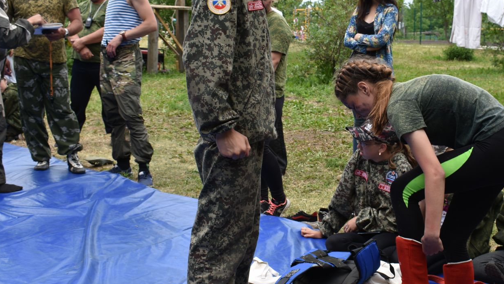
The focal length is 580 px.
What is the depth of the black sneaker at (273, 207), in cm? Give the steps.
Edge pixels: (261, 205), (290, 203)
Actual size across the view ≈ 22.8 cm
Apparent size = √((290 − 261)² + (205 − 203)²) = 29 px
Depth = focal length × actual size ÷ apparent size = 580 × 22.8 ÷ 29 = 456.0 cm
